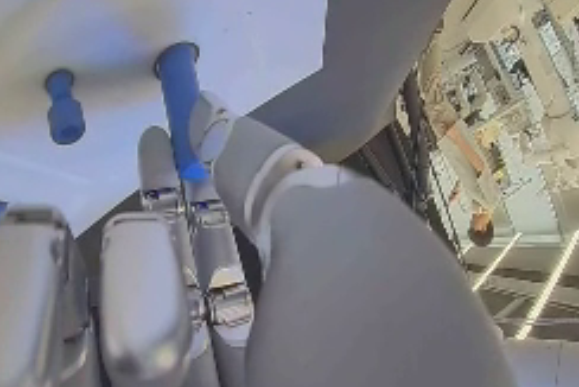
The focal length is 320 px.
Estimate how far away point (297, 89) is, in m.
0.248
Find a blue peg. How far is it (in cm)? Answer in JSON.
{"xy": [179, 108], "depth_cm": 12.3}
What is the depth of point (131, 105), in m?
0.143
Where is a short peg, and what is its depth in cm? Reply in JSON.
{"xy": [65, 103], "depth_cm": 9.4}
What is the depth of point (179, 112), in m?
0.123
